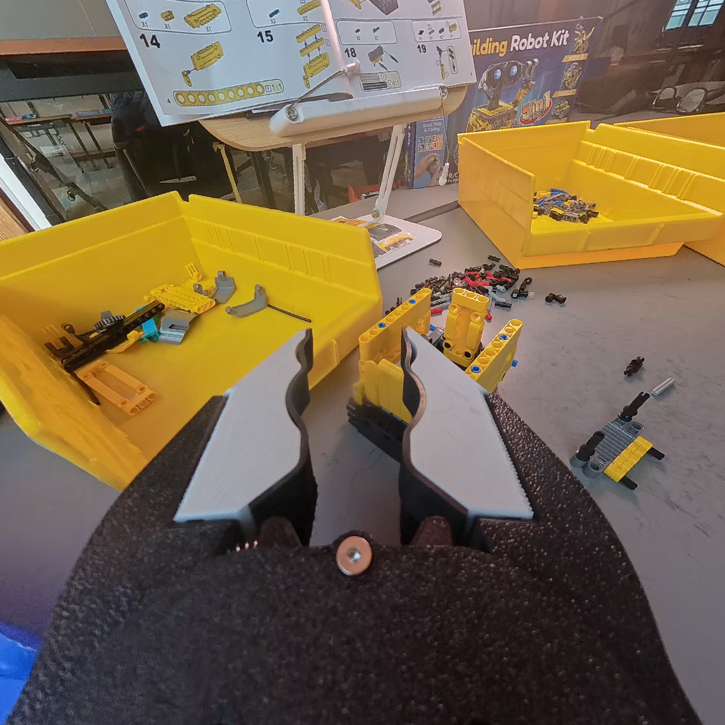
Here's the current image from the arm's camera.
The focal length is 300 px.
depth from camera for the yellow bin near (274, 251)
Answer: 30.0 cm
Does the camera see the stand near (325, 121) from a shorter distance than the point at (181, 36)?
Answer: no
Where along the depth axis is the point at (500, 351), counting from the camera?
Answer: 16.5 cm
